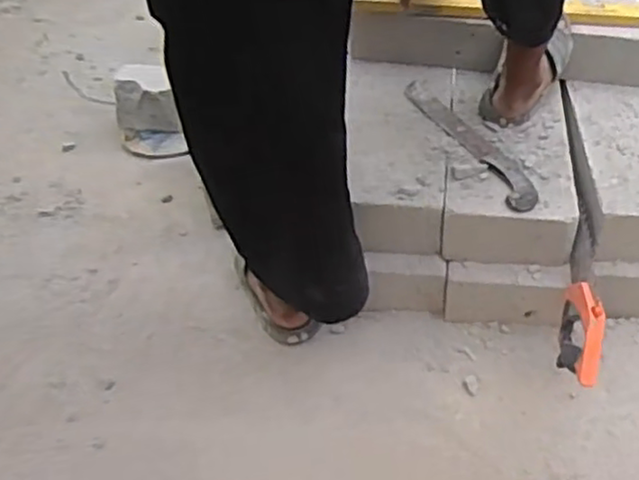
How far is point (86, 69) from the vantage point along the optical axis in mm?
1841

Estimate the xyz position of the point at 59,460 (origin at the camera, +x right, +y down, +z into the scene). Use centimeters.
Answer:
(-31.7, 28.3, 101.4)

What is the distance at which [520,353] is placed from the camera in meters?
1.102

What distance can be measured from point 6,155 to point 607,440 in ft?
4.245

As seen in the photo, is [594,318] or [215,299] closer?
[594,318]

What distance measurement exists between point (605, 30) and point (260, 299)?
806 mm

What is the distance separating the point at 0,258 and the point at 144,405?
0.452 meters

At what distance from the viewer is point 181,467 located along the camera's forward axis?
0.982 m

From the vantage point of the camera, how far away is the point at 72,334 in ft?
3.996

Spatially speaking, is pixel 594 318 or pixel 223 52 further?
pixel 594 318

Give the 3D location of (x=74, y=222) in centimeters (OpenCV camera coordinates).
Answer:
(-42.3, -3.3, 142.2)

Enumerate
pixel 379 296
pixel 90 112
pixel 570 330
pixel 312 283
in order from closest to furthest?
pixel 312 283 → pixel 570 330 → pixel 379 296 → pixel 90 112

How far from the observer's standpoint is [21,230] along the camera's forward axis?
1412mm

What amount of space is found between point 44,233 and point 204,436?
0.574 metres

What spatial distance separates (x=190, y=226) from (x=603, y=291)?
0.760 meters

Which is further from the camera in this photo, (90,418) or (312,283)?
(90,418)

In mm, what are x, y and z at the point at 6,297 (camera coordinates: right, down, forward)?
(-479, 91, 1284)

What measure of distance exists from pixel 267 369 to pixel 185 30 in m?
0.575

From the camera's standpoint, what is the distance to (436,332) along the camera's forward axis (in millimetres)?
1118

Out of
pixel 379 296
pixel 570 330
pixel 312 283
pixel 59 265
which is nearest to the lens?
pixel 312 283

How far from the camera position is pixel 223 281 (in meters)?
1.259

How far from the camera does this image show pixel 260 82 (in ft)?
2.117

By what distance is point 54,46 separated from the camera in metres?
1.950
